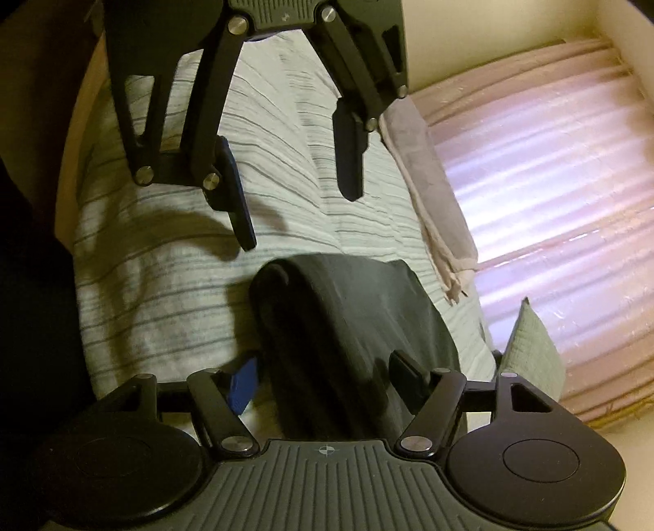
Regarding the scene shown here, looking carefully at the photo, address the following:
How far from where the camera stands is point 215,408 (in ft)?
0.228

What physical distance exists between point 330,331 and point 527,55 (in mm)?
2170

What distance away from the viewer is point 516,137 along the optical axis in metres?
1.348

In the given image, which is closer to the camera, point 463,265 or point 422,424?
point 422,424

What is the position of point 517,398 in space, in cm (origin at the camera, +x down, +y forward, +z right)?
(3.6, 7.1, 5.8)

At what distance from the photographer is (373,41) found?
0.300 ft

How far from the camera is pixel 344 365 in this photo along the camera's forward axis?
0.400 feet

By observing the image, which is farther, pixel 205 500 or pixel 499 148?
pixel 499 148

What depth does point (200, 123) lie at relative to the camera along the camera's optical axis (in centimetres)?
8.3

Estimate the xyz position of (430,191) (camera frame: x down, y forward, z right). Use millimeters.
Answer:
(-194, 642, 251)

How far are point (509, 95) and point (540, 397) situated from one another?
1.981 meters

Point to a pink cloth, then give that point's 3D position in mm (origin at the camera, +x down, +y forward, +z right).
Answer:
(429,196), at (-182, 640, 247)

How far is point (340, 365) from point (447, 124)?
186.8cm

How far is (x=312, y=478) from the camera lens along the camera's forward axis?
4.6 cm

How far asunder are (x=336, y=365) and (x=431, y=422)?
63 mm

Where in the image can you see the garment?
[347, 318]

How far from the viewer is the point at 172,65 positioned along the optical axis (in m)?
0.065

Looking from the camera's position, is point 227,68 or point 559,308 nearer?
point 227,68

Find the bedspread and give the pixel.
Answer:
[163, 286]

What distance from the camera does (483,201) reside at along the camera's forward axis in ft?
4.938
